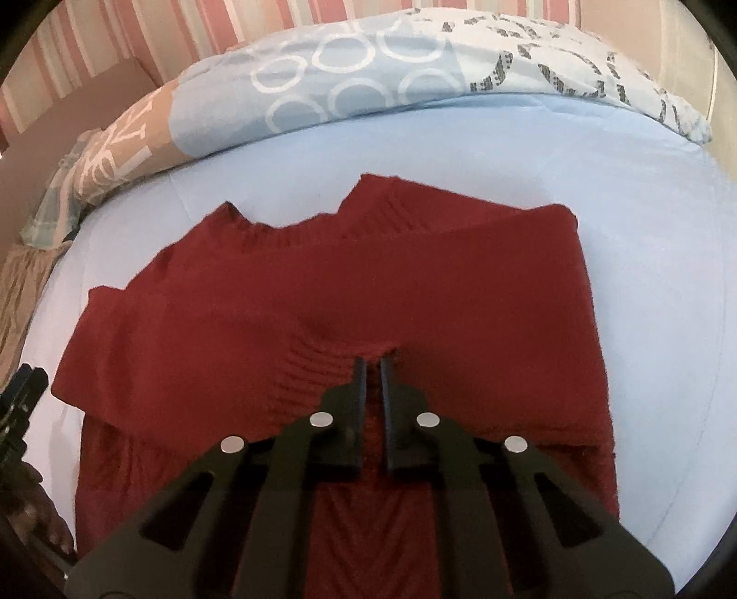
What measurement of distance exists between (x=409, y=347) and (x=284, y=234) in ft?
0.460

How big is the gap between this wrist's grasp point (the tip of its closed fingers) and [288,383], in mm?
42

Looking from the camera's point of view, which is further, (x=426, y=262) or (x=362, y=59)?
(x=362, y=59)

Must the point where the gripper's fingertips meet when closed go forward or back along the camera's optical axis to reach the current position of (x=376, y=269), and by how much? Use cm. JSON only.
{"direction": "forward", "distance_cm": 3.5}

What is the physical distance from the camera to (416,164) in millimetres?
259

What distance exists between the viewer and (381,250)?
172mm

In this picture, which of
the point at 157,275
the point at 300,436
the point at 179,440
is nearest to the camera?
the point at 300,436

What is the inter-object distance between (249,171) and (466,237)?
0.990 ft

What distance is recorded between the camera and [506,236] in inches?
6.39

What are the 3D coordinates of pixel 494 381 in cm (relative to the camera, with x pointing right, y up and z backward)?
(5.8, -4.0, -11.8)

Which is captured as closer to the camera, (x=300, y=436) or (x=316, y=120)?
(x=300, y=436)

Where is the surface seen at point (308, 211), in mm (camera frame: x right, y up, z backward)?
(-54, 76, -246)

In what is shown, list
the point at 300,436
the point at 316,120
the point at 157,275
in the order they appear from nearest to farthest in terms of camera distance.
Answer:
the point at 300,436, the point at 157,275, the point at 316,120

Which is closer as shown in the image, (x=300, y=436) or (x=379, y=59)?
(x=300, y=436)

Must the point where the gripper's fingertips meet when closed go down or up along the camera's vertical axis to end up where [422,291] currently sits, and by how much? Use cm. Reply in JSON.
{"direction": "up", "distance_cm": 3.8}

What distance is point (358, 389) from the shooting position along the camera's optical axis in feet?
0.317

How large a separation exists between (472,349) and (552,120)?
0.378 meters

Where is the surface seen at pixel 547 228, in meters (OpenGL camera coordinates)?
(0.115, 0.043, -0.153)

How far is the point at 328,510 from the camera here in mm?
100

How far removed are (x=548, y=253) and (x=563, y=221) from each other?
0.094ft

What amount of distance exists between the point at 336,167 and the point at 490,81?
10.48 inches

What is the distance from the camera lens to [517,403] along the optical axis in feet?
0.358

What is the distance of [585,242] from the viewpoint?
0.563ft

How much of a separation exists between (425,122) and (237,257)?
0.934ft

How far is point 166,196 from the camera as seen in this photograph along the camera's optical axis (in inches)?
14.67

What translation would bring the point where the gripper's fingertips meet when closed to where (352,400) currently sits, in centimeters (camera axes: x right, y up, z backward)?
(-0.7, 0.2, 4.0)

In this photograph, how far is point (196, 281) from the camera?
198 millimetres
